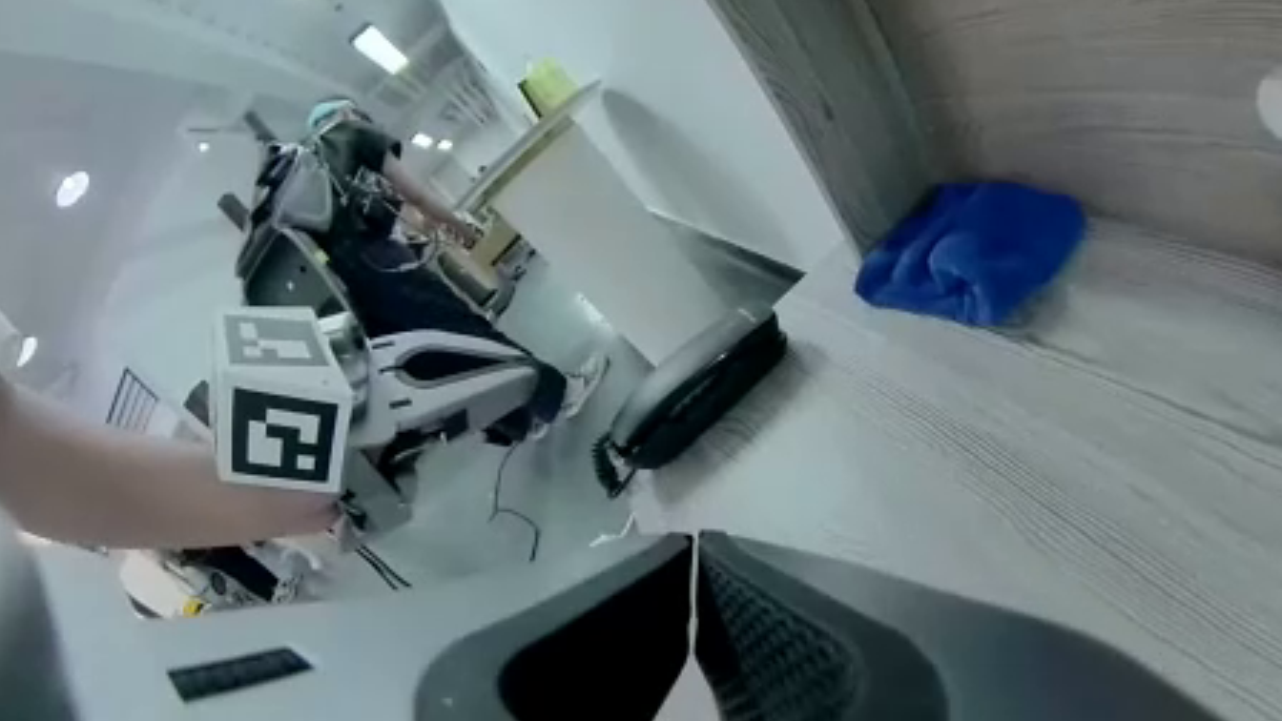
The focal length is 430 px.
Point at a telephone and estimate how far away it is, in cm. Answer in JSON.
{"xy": [699, 384], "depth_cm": 37.4}
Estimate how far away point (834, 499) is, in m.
0.276
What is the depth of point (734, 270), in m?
1.537
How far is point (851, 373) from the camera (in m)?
0.342
